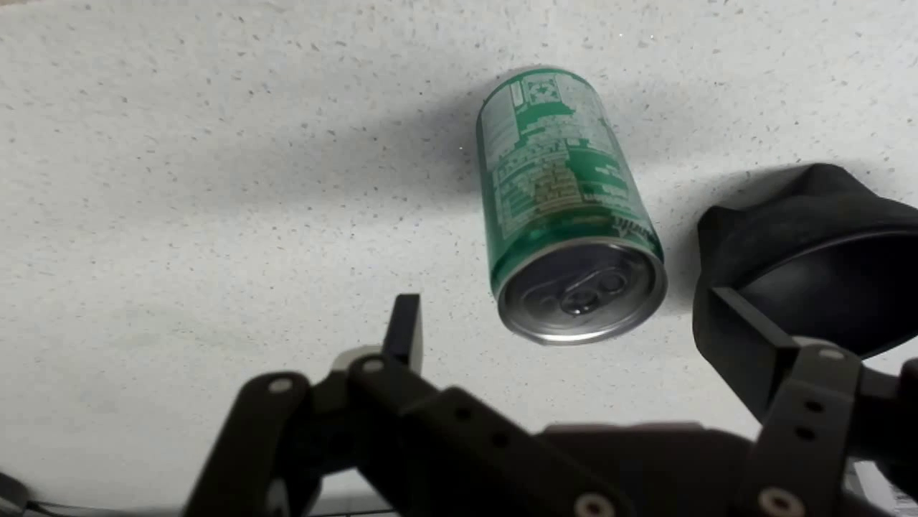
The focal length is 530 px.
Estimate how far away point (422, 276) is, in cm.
31.2
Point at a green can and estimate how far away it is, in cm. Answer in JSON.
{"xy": [571, 201], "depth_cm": 15.9}
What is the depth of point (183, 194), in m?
0.263
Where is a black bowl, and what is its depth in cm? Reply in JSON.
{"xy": [831, 266], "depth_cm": 27.2}
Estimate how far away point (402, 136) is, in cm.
24.1
